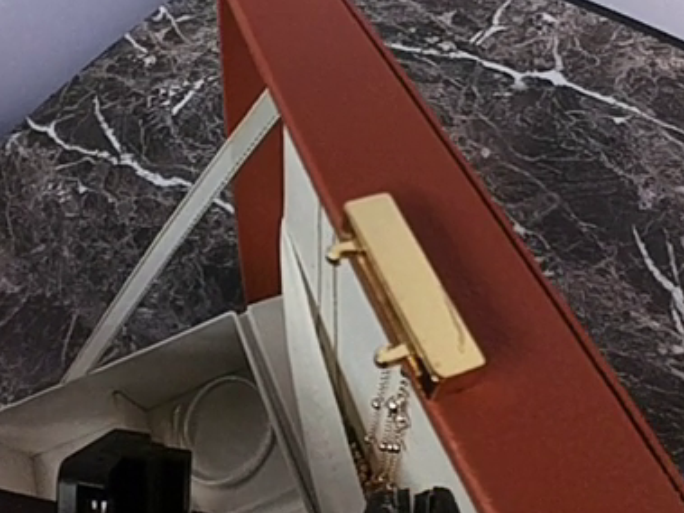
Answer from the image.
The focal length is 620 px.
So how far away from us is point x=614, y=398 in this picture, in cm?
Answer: 8.6 centimetres
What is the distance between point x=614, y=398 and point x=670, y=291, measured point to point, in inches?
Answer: 10.3 inches
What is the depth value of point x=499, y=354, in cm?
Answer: 9.1 centimetres
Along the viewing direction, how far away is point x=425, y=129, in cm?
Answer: 11.8 centimetres
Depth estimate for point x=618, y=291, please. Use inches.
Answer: 12.4 inches
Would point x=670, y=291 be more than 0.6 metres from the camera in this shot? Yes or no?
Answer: no
